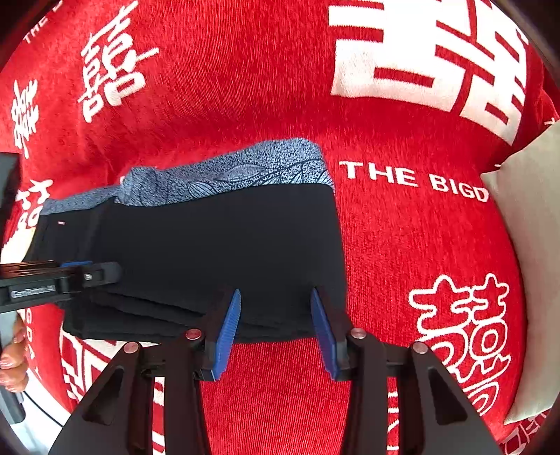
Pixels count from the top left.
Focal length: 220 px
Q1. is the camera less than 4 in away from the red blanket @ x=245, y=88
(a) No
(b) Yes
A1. (a)

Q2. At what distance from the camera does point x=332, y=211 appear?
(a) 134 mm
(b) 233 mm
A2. (a)

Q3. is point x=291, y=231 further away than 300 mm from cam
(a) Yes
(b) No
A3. (b)

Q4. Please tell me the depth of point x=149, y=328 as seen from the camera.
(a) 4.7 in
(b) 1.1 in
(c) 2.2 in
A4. (a)

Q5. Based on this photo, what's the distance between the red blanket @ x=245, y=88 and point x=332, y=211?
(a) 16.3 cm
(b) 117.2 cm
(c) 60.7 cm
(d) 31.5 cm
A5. (a)

